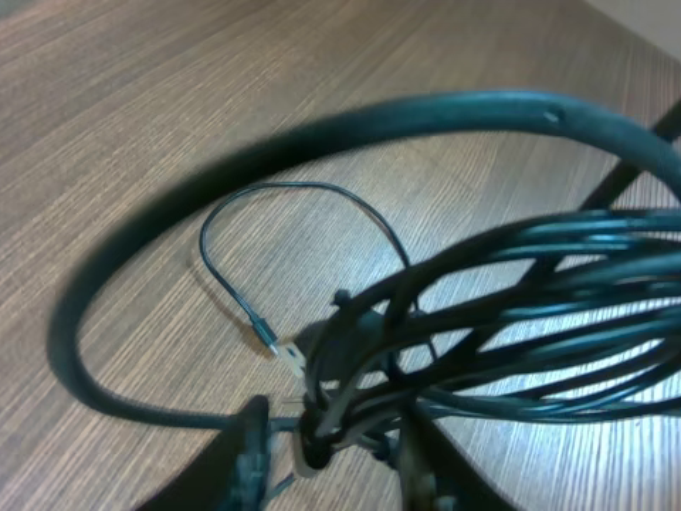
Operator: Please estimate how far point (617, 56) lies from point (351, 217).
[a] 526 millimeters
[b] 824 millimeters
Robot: [a] 526 millimeters
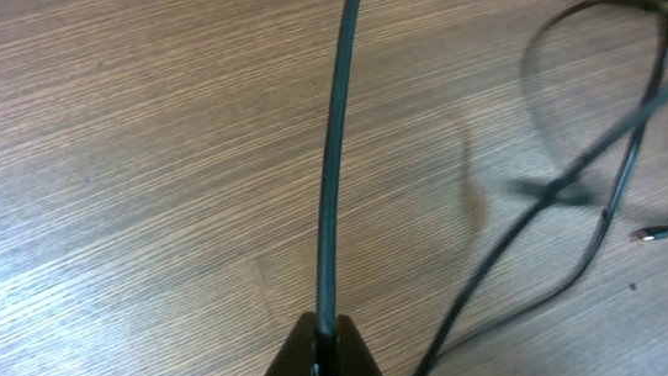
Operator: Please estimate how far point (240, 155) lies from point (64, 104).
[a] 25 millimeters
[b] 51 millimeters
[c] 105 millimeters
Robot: [c] 105 millimeters
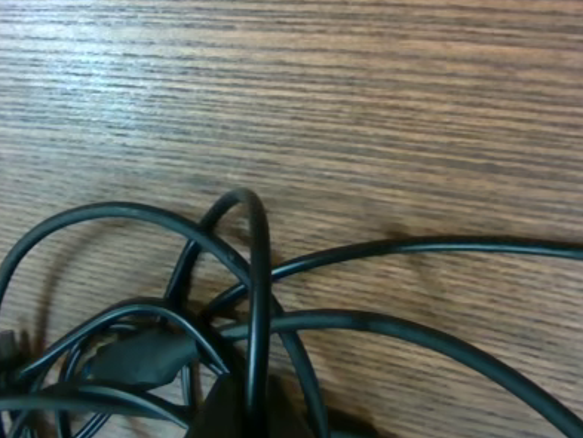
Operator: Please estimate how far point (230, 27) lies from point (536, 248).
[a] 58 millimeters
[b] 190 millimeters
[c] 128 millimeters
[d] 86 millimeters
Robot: [d] 86 millimeters
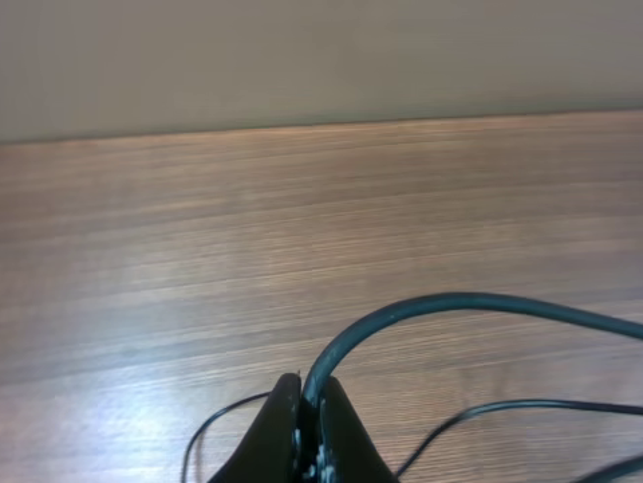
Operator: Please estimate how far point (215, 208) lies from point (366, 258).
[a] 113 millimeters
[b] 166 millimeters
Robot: [b] 166 millimeters
